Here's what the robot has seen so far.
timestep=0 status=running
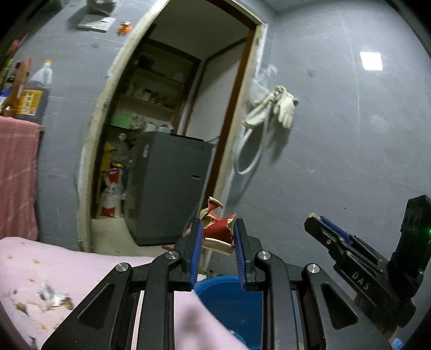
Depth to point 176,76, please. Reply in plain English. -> Estimated at 176.4 centimetres.
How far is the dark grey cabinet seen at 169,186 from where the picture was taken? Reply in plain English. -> Its depth is about 112.2 centimetres.
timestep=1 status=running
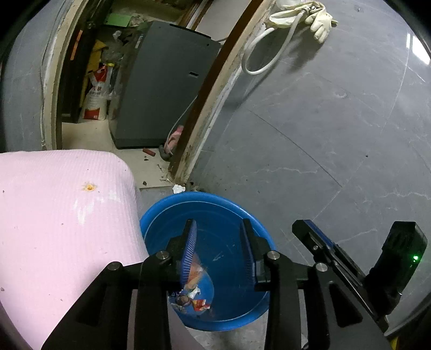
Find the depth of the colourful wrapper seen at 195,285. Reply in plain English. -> That's 41.7 centimetres.
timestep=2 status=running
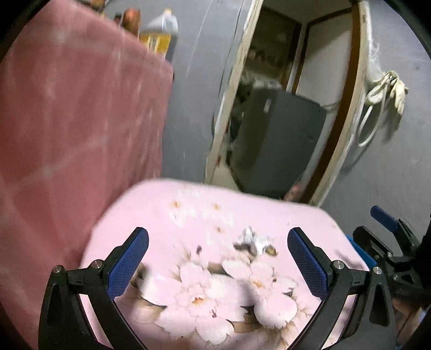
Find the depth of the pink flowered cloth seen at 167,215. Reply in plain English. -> That's 21.3 centimetres.
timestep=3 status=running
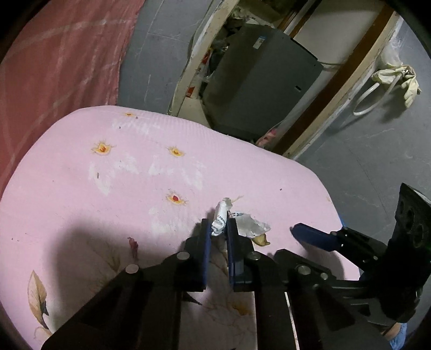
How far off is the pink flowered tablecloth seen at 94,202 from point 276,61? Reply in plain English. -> That's roughly 105.8 centimetres.
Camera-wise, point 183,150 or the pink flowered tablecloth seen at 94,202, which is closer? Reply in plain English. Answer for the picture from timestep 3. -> The pink flowered tablecloth seen at 94,202 is nearer.
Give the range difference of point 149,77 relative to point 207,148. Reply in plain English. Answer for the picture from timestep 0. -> Point 149,77 is farther by 32.3 centimetres.
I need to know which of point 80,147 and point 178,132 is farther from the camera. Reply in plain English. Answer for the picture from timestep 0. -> Looks like point 178,132.
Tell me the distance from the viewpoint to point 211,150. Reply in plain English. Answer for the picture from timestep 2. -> Maybe 68.5 centimetres.
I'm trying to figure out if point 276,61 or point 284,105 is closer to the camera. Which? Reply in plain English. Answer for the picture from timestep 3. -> Point 276,61, I think.
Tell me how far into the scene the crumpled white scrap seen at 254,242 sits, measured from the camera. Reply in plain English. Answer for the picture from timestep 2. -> Estimated at 22.1 centimetres.
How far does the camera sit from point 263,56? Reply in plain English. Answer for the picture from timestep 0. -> About 86.9 centimetres from the camera.
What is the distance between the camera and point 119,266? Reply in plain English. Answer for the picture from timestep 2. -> That's 6.4 centimetres.
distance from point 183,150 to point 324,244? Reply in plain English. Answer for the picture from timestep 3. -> That's roughly 17.7 centimetres.
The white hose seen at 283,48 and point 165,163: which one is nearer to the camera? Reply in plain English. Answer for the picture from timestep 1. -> The nearer one is the white hose seen at 283,48.
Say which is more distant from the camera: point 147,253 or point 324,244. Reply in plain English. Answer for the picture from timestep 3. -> It would be point 324,244.
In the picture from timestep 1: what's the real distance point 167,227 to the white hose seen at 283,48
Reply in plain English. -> About 76.9 centimetres, straight-line.
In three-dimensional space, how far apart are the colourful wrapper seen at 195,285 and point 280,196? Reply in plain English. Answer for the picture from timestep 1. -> Around 45.3 centimetres.
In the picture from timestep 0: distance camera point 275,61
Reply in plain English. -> Approximately 87.2 centimetres.
